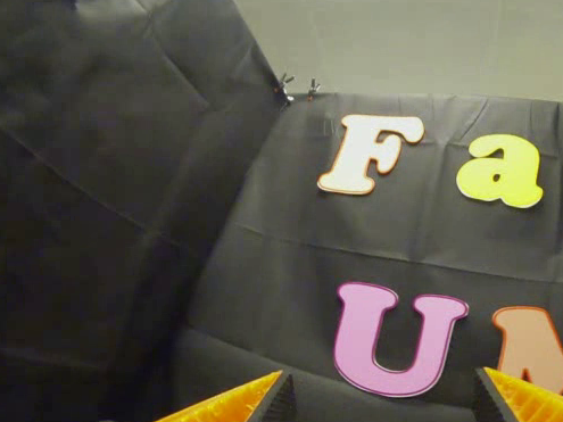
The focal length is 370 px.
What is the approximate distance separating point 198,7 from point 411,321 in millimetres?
1028

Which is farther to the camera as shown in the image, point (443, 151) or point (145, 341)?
point (443, 151)

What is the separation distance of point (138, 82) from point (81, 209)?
32.4 centimetres

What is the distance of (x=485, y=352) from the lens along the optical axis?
614 millimetres

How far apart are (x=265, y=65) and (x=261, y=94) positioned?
12.3 centimetres

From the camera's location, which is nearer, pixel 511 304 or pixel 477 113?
pixel 511 304

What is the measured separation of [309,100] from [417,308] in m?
0.940

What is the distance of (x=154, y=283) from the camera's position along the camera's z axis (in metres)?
0.829

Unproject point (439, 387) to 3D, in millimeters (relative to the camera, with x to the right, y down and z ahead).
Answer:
(300, 430, 621)

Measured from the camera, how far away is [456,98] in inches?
41.78

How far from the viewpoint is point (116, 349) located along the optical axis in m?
0.701

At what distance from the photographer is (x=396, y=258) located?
0.824 m

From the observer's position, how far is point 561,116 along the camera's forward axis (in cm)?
84.7

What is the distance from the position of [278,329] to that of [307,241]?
0.272m

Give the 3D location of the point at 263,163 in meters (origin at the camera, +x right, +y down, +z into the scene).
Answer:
(-0.064, -0.176, 1.184)

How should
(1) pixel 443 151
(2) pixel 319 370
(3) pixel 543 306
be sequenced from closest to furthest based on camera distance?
(3) pixel 543 306, (2) pixel 319 370, (1) pixel 443 151

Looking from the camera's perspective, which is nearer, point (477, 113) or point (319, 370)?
point (319, 370)

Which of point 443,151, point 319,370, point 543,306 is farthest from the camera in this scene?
point 443,151

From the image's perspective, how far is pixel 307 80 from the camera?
57.58 inches

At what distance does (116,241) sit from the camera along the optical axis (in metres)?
0.718

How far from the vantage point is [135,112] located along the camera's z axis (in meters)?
0.724

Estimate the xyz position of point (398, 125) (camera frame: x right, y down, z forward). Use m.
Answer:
(0.363, -0.310, 1.068)

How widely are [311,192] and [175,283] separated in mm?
479
